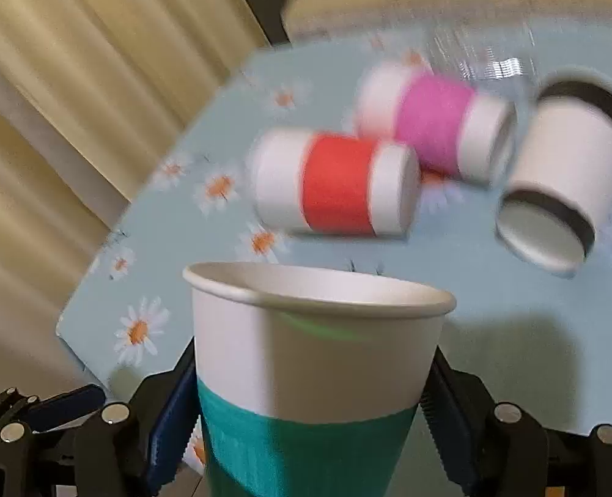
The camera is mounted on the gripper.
**Please verify whether the lens is less than 3 centimeters from the green cup at column 307, row 417.
A. No B. Yes**
A.

**please estimate depth for the spot at pixel column 210, row 45
A. 95 centimeters B. 56 centimeters**
A.

**Which one is less deep in the scene, the spot at pixel column 361, row 191 or the spot at pixel column 514, row 11?
A. the spot at pixel column 361, row 191 B. the spot at pixel column 514, row 11**
A.

**Which is at less depth: the spot at pixel column 99, row 353 or the spot at pixel column 441, row 151?
A. the spot at pixel column 99, row 353 B. the spot at pixel column 441, row 151**
B.

**Where along the depth axis is the spot at pixel column 604, row 333, counting from the camera?
A. 3 centimeters B. 14 centimeters C. 6 centimeters**
B.

**What is the depth value of the spot at pixel column 56, row 360?
A. 183 centimeters B. 289 centimeters C. 74 centimeters D. 116 centimeters**
C.

**How long would a straight line from the spot at pixel column 361, row 191 to the green cup at column 307, row 417 be?
A. 7 centimeters B. 15 centimeters**
B.

